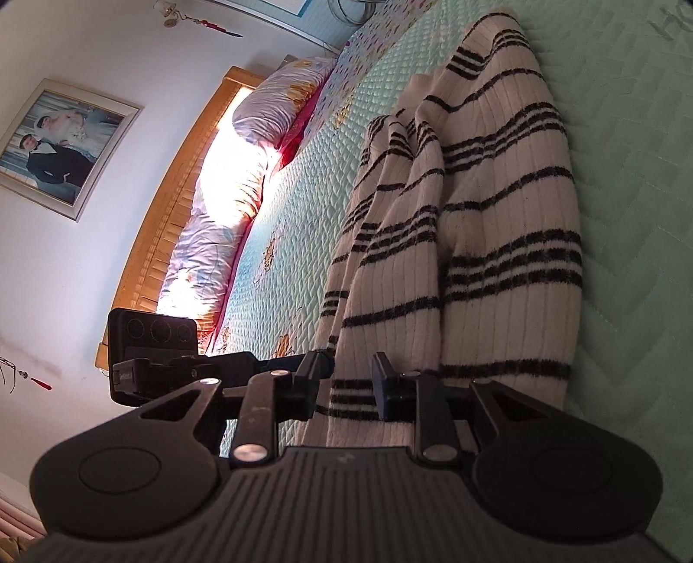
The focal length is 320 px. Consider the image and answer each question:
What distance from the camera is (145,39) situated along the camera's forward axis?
138.2 cm

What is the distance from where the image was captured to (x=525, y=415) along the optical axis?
0.231 ft

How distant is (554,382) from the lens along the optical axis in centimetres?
9.3

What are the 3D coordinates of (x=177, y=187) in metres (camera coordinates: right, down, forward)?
(-0.809, -0.451, 1.340)

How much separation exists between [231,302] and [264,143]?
60.5cm

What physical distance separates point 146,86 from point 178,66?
26.0 centimetres

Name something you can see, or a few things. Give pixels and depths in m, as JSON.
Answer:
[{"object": "sweater", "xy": [498, 208], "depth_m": 0.145}, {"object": "wooden headboard", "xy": [173, 208], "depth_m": 1.325}]

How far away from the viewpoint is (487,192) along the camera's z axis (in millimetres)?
156

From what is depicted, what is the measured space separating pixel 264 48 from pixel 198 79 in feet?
1.89

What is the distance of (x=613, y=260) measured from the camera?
98 mm

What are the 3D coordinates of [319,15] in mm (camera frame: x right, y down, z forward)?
(-201, -1942, 1752)

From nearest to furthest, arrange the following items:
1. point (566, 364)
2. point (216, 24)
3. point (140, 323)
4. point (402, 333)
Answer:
point (566, 364)
point (402, 333)
point (140, 323)
point (216, 24)

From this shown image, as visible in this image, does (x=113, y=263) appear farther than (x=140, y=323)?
Yes

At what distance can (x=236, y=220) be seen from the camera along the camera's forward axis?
3.458ft

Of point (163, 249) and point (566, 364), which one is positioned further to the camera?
point (163, 249)

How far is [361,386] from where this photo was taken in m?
0.18

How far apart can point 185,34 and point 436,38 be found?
2.20 metres

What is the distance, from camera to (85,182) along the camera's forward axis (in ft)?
4.01
